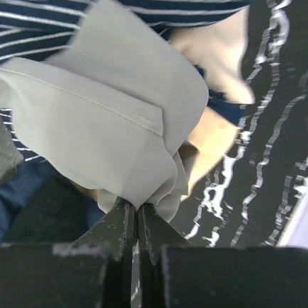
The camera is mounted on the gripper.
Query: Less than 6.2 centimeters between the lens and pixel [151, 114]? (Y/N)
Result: N
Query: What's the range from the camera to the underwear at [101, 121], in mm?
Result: 116
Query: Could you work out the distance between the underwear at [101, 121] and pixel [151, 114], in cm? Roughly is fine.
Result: 2
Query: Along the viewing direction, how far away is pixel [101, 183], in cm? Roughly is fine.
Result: 12
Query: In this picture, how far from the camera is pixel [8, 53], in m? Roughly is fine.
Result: 0.15
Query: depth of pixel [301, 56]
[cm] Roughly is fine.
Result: 26
